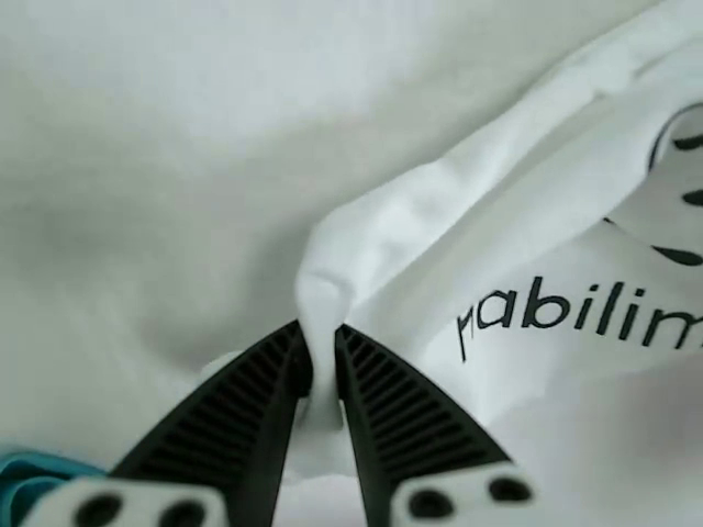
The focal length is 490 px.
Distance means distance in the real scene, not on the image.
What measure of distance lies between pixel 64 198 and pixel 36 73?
0.031 metres

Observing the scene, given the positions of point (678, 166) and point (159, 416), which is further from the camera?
point (159, 416)

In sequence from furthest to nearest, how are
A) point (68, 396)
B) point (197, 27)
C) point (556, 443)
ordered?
point (556, 443), point (68, 396), point (197, 27)

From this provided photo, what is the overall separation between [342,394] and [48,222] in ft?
0.298

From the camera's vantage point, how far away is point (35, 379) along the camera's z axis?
16.2 cm

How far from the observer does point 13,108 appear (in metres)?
0.118

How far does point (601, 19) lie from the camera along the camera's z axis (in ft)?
0.377

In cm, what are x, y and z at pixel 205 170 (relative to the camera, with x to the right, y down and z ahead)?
(-3.8, -2.4, 12.9)

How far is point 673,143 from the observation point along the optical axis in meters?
0.124

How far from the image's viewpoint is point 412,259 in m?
0.139

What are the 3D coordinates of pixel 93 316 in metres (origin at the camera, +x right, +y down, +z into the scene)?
(-0.078, 0.016, 0.150)

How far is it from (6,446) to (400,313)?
5.92 inches

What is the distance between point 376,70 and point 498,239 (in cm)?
5.5

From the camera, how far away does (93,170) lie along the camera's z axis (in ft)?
0.418

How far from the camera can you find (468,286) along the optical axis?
142 millimetres

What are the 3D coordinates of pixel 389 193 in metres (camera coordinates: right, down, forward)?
(0.010, -0.018, 0.130)

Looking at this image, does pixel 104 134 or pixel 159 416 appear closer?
pixel 104 134

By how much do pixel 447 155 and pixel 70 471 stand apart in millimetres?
172

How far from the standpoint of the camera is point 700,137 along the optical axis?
12.2 centimetres

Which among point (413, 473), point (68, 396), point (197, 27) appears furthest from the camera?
point (68, 396)

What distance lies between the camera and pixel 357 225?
13.1 centimetres

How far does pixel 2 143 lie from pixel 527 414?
181 millimetres

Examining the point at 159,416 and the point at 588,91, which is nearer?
the point at 588,91
